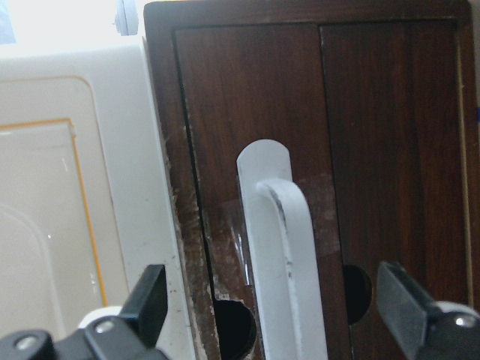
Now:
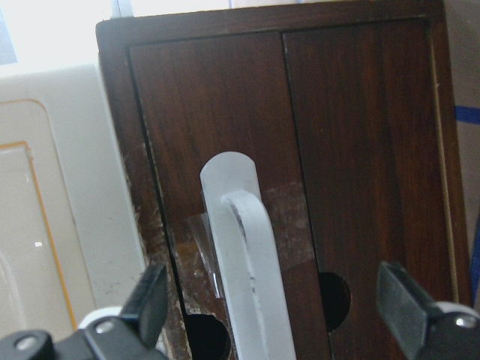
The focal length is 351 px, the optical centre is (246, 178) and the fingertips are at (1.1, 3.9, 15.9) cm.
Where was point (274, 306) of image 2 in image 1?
[309, 292]
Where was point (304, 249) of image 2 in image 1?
[330, 240]
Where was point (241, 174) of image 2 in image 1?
[276, 162]
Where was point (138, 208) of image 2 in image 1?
[175, 191]
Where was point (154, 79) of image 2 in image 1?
[197, 63]
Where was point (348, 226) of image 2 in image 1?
[373, 220]
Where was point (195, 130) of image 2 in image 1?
[234, 116]
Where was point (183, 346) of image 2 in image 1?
[211, 331]
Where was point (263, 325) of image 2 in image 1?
[297, 310]
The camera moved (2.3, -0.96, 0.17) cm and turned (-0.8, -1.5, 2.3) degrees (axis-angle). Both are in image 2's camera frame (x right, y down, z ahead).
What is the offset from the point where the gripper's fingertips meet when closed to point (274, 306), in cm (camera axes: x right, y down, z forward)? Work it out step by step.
Same point in image 1: (309, 292)
Lens distortion: small
Without the rotation = (309, 292) rotated by (0.8, 1.5, -2.3) degrees = (323, 284)
Disparity in x = 323 - 274 = 49 px
Pixels from centre = 323 - 246 = 77 px
Depth = (focal length × move right - pixels from centre × move ahead) / disparity = (351 × 2.3 - 77 × 0.17) / 49 = (807.3 - 13.09) / 49 = 794.21 / 49 = 16.2 cm
Right of the camera = (x - centre x) × depth / focal length = (274 - 246) × 16.2 / 351 = 1.3 cm
Down from the camera = (y - centre y) × depth / focal length = (306 - 178) × 16.2 / 351 = 5.9 cm
From the fingertips = (right, down, depth) - fingertips = (1.3, 5.9, 16.2) - (1.1, 3.9, 15.9) = (0.2, 2.0, 0.3) cm
Between the fingers? no
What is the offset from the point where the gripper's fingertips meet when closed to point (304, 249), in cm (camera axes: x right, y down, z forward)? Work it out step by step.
Same point in image 1: (330, 240)
Lens distortion: small
Without the rotation = (330, 240) rotated by (0.8, 1.5, -2.3) degrees = (342, 232)
Disparity in x = 342 - 304 = 38 px
Pixels from centre = 342 - 246 = 96 px
Depth = (focal length × move right - pixels from centre × move ahead) / disparity = (351 × 2.3 - 96 × 0.17) / 38 = (807.3 - 16.32) / 38 = 790.98 / 38 = 20.8 cm
Right of the camera = (x - centre x) × depth / focal length = (304 - 246) × 20.8 / 351 = 3.4 cm
Down from the camera = (y - centre y) × depth / focal length = (249 - 178) × 20.8 / 351 = 4.2 cm
From the fingertips = (right, down, depth) - fingertips = (3.4, 4.2, 20.8) - (1.1, 3.9, 15.9) = (2.3, 0.3, 4.9) cm
Between the fingers? no
